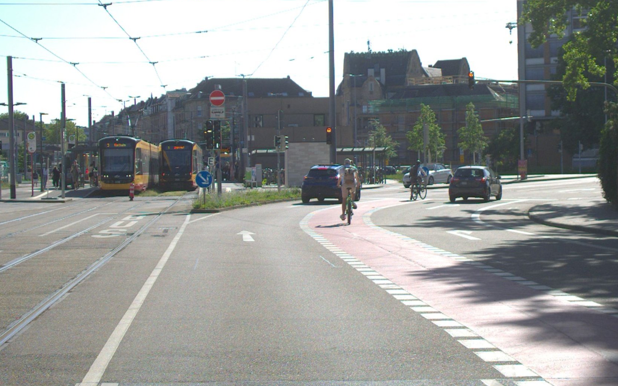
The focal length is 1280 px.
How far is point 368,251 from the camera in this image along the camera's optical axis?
79.0 feet

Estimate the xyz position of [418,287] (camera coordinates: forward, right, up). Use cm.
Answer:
(1687, 144, -124)

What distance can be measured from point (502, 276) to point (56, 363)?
941 cm

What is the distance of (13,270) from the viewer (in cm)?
2026

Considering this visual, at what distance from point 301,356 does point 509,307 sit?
14.7 feet

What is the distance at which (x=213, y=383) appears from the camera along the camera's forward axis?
366 inches

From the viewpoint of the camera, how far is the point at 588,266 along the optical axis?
66.8 ft

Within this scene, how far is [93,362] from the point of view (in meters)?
10.2

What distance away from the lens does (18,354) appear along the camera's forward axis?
35.2ft

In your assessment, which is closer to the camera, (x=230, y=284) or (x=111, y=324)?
(x=111, y=324)

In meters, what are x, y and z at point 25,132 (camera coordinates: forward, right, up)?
(64.85, -14.40, 3.05)

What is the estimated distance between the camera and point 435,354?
10614 mm

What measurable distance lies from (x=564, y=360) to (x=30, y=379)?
4.17 meters

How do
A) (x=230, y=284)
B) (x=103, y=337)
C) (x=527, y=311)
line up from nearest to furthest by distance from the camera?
(x=103, y=337) < (x=527, y=311) < (x=230, y=284)

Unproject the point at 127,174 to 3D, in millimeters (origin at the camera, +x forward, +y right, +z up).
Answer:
(73137, -10426, 1050)

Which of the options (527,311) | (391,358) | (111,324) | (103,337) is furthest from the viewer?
(527,311)

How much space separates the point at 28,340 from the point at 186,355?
69.9 inches

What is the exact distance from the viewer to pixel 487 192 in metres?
53.6

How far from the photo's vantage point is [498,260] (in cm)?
2161

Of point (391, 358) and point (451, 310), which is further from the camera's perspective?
point (451, 310)

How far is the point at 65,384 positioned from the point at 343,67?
52916 mm

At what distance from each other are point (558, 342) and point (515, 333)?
0.64 metres

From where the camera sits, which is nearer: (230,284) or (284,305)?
(284,305)
